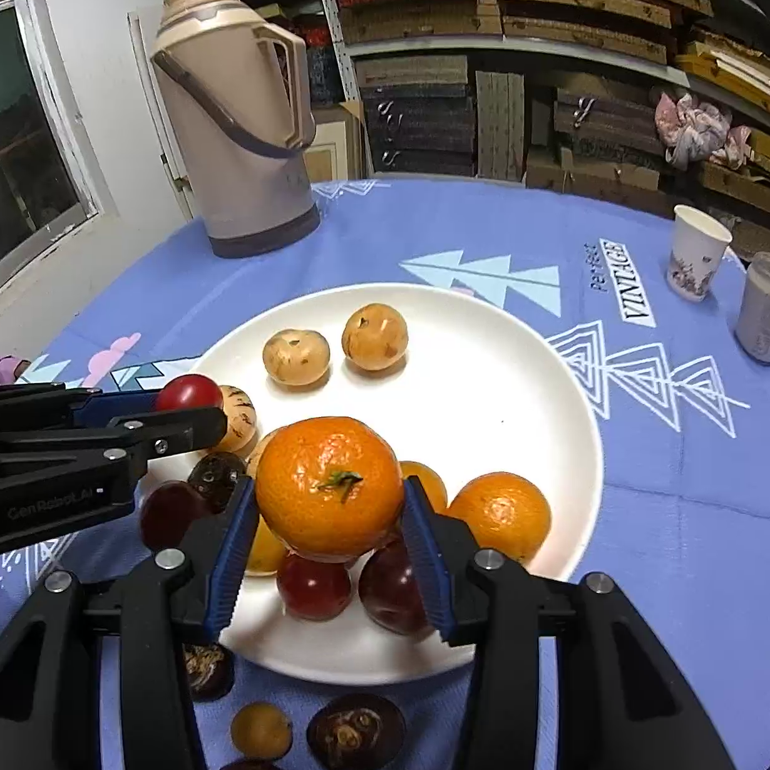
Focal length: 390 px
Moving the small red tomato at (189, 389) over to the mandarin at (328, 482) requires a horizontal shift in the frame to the right.
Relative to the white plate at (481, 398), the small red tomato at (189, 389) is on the left in the image.
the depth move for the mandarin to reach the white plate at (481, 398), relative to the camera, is farther
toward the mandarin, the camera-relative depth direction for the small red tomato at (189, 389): closer
